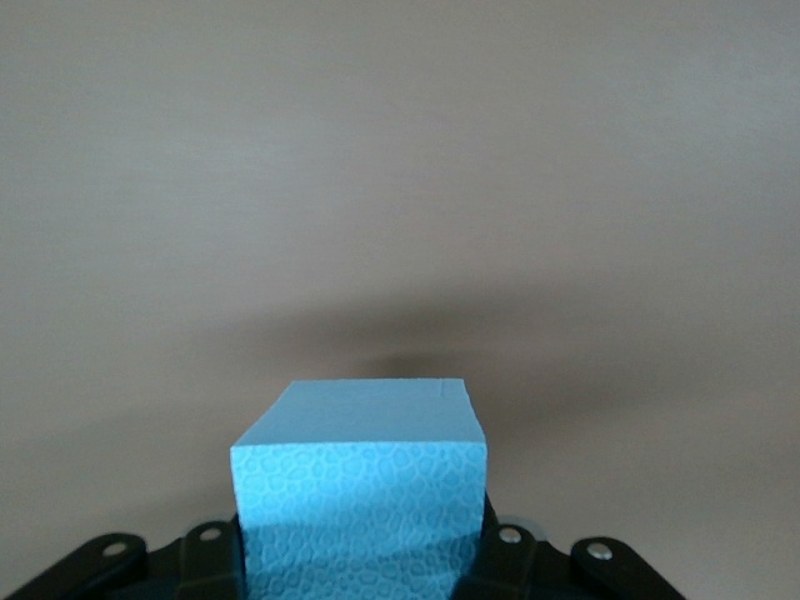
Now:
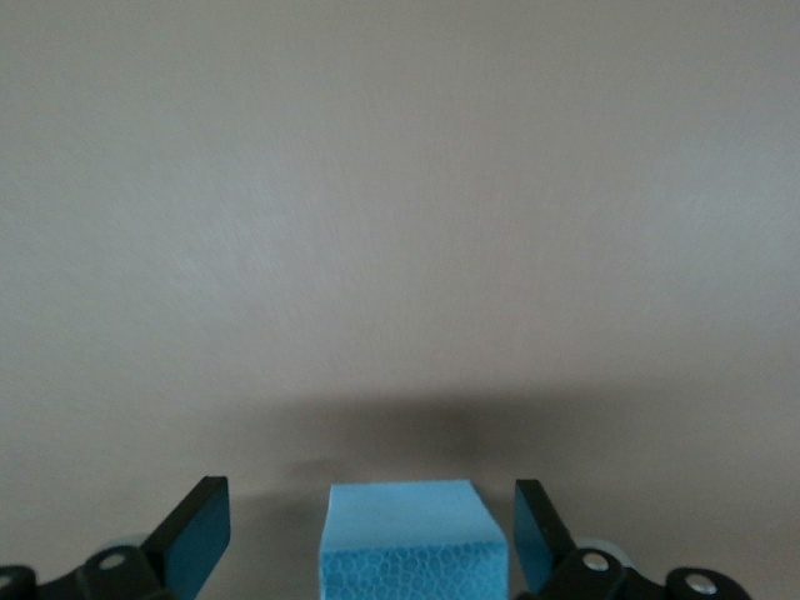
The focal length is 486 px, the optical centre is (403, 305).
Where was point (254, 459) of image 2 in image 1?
[463, 369]
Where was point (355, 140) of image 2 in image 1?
[516, 145]
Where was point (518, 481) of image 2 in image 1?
on the gripper
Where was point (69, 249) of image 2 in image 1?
[329, 243]
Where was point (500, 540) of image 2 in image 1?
moved
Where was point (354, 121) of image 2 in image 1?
[514, 131]
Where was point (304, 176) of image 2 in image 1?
[482, 175]
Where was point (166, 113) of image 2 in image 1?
[384, 137]
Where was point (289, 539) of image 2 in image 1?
[488, 417]
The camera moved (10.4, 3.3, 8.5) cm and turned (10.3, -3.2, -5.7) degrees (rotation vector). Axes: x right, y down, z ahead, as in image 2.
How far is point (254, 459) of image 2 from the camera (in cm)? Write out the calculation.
In image 1: (463, 369)
Lens distortion: small
With the camera's turn undone = (463, 369) rotated by (-10.3, 3.2, 5.7) degrees = (482, 469)
Disparity in x = 482 - 254 = 228 px
Pixels from centre = 482 - 403 = 79 px
Depth = (focal length × move right - pixels from centre × move ahead) / disparity = (486 × 10.4 - 79 × 8.5) / 228 = (5054.4 - 671.5) / 228 = 4382.9 / 228 = 19.2 cm
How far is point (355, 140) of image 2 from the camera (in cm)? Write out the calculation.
In image 1: (516, 145)
Lens distortion: small
With the camera's turn undone = (516, 145) rotated by (-10.3, 3.2, 5.7) degrees = (551, 248)
Disparity in x = 551 - 355 = 196 px
Pixels from centre = 551 - 403 = 148 px
Depth = (focal length × move right - pixels from centre × move ahead) / disparity = (486 × 10.4 - 148 × 8.5) / 196 = (5054.4 - 1258) / 196 = 3796.4 / 196 = 19.4 cm
